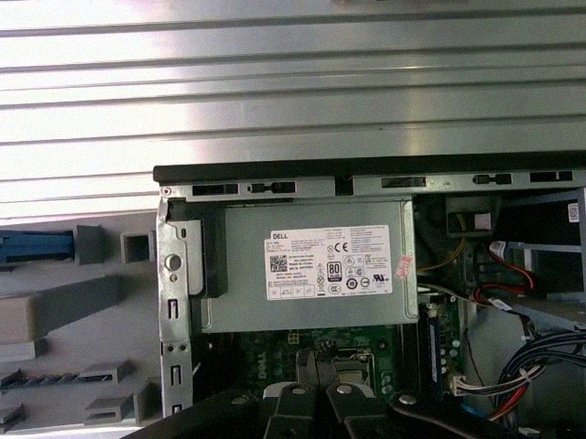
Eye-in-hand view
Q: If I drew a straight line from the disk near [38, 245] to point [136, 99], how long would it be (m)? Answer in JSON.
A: {"value_m": 0.179}
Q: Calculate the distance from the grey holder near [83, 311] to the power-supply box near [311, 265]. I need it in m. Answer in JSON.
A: {"value_m": 0.210}
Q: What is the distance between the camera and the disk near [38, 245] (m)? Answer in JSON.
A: {"value_m": 0.289}
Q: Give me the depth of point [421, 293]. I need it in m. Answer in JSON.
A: {"value_m": 0.363}
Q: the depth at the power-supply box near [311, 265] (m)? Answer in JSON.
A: {"value_m": 0.222}
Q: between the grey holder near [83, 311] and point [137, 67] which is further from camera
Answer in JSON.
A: {"value": "point [137, 67]"}
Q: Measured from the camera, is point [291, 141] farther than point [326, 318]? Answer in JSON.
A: {"value": true}
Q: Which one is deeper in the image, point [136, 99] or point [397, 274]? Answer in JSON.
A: {"value": "point [136, 99]"}
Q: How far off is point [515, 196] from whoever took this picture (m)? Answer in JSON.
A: {"value_m": 0.294}
